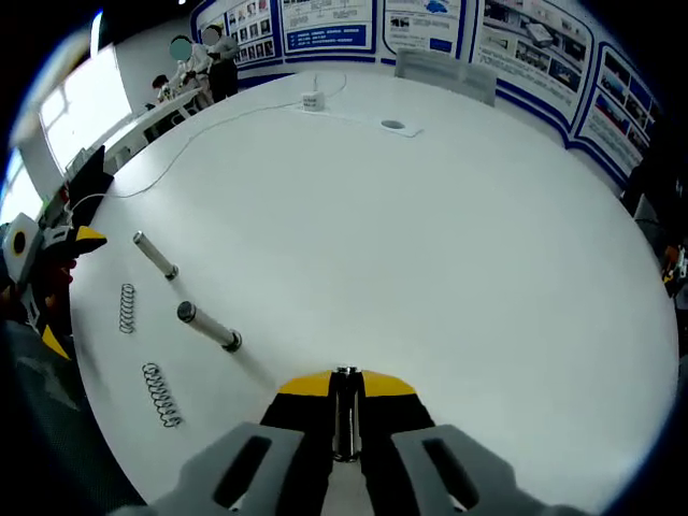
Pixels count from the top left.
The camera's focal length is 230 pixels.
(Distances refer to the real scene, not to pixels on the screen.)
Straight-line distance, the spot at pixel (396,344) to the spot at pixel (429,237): 101 millimeters.
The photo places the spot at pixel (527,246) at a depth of 189 millimeters.
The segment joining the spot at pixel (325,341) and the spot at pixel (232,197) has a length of 193 millimeters.
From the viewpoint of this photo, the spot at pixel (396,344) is 142 millimeters away.
